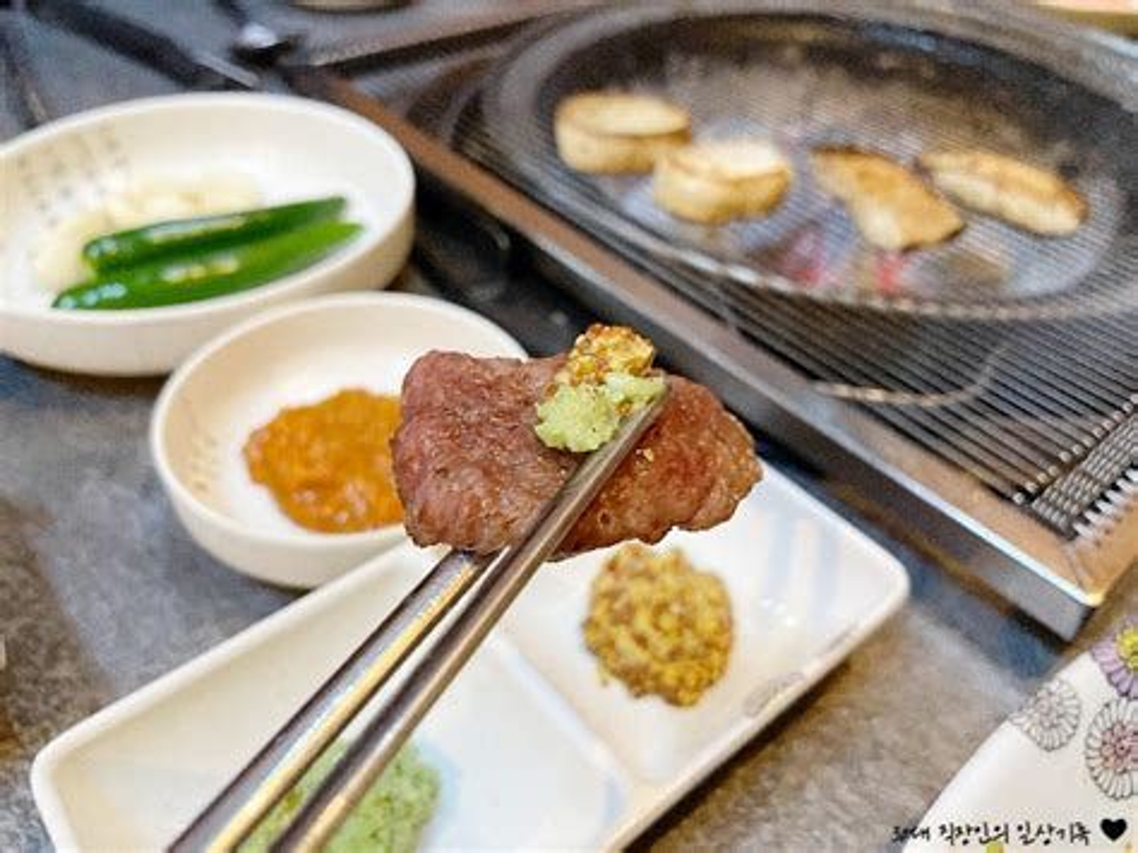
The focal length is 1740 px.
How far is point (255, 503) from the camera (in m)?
0.375
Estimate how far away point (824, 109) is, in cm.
51.3
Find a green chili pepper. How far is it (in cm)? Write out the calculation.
Pixel: (210, 270)
Endpoints: (54, 306), (361, 229)
Apparent size = sqrt((361 - 54)^2 + (306 - 229)^2) = 317 px
Real size ≈ 7.8 cm
Distance = focal length * real size / apparent size = 1740 * 7.8 / 317 = 42.8 cm
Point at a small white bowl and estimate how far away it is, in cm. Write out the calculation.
Pixel: (291, 380)
Endpoints: (186, 525), (411, 299)
Apparent size = sqrt((411 - 186)^2 + (525 - 299)^2) = 319 px
Real size ≈ 7.3 cm
Distance = focal length * real size / apparent size = 1740 * 7.3 / 319 = 39.8 cm
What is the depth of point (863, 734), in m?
0.337
